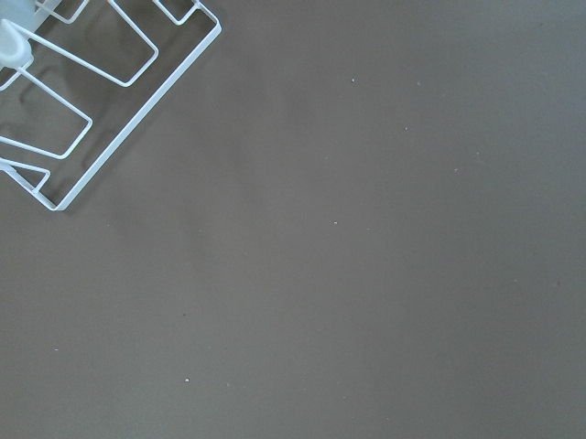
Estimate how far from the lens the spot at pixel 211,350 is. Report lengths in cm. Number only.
39.5
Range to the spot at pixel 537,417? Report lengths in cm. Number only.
39.9
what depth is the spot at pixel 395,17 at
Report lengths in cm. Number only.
39.0
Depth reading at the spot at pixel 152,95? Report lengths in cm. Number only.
38.9
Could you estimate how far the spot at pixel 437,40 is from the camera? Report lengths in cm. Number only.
39.0
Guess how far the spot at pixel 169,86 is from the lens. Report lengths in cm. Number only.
38.9
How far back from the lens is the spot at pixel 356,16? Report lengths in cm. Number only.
38.9
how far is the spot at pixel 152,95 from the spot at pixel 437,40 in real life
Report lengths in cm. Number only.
26.6
